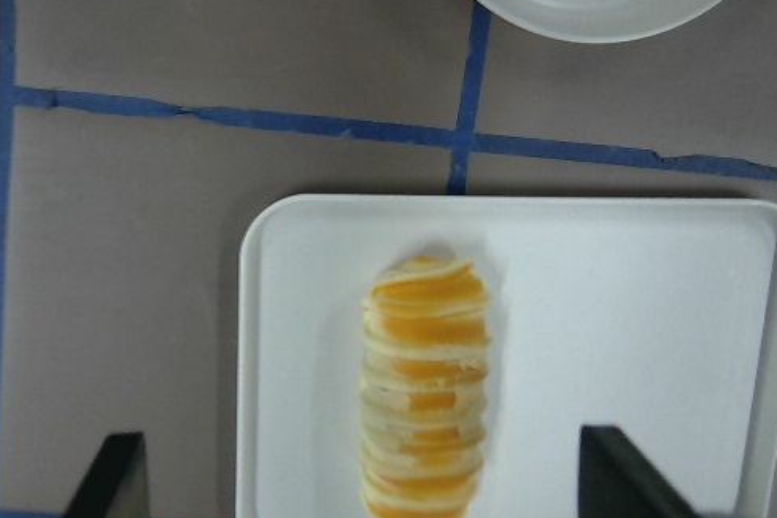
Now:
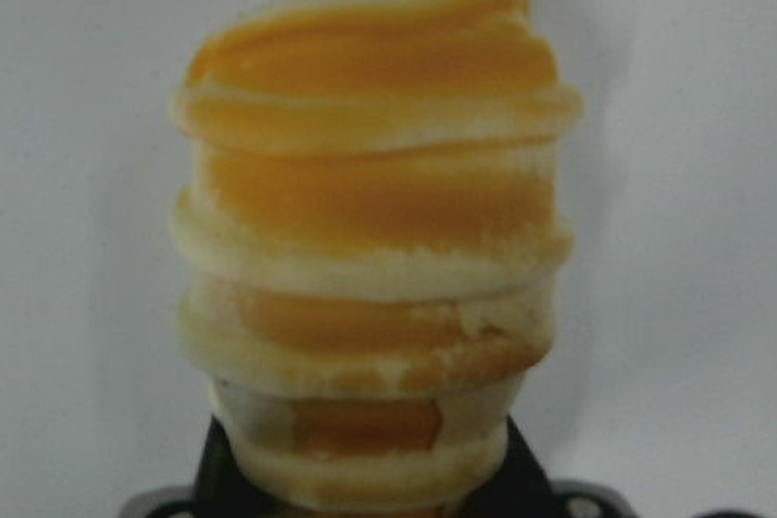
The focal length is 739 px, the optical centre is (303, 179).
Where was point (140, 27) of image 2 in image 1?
[341, 268]
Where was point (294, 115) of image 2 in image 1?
[411, 307]
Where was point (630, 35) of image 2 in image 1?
[506, 270]
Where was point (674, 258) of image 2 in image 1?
[526, 346]
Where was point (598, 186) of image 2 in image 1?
[498, 321]
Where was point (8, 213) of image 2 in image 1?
[285, 334]
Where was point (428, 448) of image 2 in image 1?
[449, 407]
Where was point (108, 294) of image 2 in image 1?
[319, 364]
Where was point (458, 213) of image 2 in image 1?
[457, 335]
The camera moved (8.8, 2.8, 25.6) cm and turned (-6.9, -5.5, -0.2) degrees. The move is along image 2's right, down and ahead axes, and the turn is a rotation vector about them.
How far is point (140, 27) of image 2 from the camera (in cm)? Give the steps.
Same point in image 1: (341, 268)
Lens distortion: small
Corrected for the turn = (341, 268) rotated by (6.9, 5.5, 0.2) degrees = (412, 179)
Disparity in x = 412 - 140 = 272 px
Pixels from centre = 412 - 303 = 109 px
Depth = (focal length × move right - pixels from centre × move ahead) / disparity = (739 × 8.8 - 109 × 25.6) / 272 = (6503.2 - 2790.4) / 272 = 3712.8 / 272 = 13.7 cm
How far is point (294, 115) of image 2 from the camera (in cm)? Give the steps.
Same point in image 1: (411, 307)
Lens distortion: small
Corrected for the turn = (411, 307) rotated by (6.9, 5.5, 0.2) degrees = (483, 219)
Disparity in x = 483 - 294 = 189 px
Pixels from centre = 483 - 303 = 180 px
Depth = (focal length × move right - pixels from centre × move ahead) / disparity = (739 × 8.8 - 180 × 25.6) / 189 = (6503.2 - 4608) / 189 = 1895.2 / 189 = 10.0 cm
